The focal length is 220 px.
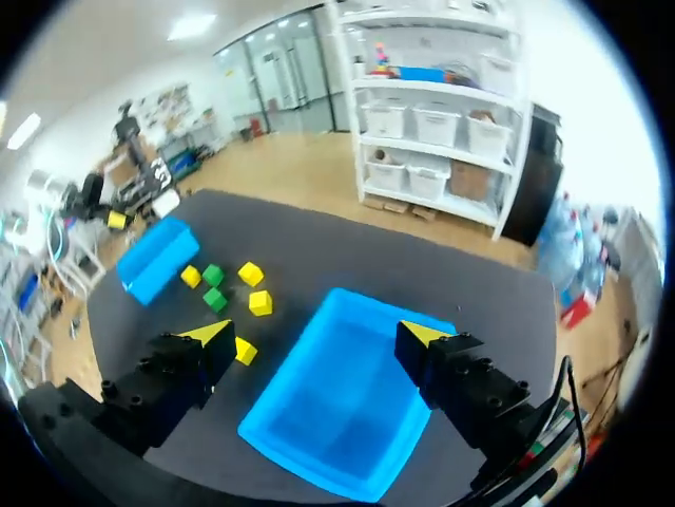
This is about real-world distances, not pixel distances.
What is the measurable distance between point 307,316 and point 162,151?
4358 mm

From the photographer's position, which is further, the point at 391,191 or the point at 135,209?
the point at 135,209

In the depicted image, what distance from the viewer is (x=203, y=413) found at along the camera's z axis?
9.26 inches

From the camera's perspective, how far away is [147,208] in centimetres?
234.2

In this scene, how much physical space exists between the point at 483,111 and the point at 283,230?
1.38 m

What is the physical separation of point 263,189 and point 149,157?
5.996ft

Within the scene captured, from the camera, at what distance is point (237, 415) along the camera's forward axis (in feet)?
0.77

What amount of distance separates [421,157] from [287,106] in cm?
303.0

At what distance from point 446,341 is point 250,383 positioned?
305mm

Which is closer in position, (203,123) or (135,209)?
(135,209)

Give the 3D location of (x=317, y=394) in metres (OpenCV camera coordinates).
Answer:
(-0.008, 0.196, 0.250)

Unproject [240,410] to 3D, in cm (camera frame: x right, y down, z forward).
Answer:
(-12.0, 23.7, 24.3)

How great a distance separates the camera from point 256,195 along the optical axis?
219.9 centimetres

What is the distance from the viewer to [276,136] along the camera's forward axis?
12.201ft

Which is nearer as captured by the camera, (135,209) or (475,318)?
(475,318)

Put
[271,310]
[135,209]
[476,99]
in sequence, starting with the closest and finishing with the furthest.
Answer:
[271,310] < [476,99] < [135,209]

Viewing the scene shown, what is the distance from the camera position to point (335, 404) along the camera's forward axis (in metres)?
0.24

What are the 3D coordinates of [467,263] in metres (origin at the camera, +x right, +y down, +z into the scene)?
(0.271, 0.032, 0.358)

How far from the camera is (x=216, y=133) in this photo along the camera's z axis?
383.9cm

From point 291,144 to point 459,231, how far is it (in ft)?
9.11

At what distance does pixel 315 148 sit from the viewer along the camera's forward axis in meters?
2.87

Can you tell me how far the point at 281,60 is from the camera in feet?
8.91

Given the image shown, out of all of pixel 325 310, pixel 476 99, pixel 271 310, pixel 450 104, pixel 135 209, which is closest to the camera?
pixel 325 310
